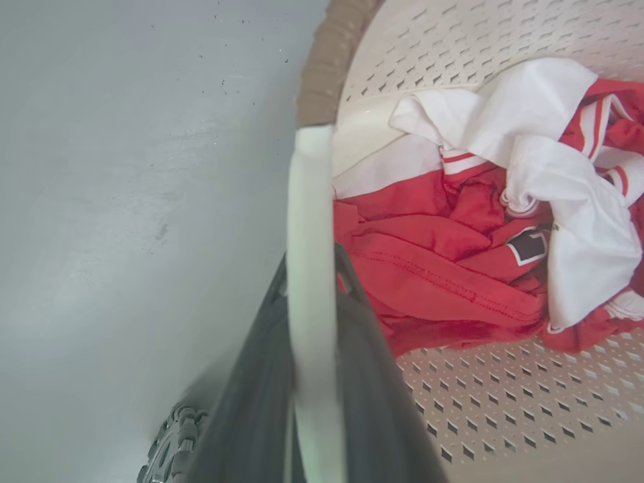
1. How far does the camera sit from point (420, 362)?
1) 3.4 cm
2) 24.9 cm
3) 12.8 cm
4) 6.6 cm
2)
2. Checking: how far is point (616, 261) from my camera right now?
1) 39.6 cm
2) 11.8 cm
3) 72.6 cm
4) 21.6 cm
4)
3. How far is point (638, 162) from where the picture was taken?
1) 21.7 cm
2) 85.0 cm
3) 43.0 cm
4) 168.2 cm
1)
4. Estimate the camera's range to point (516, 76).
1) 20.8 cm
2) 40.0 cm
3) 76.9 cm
1)
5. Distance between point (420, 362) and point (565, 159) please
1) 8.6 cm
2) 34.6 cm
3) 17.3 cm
3)
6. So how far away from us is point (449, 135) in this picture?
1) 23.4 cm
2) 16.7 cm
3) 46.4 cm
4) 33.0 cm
1)
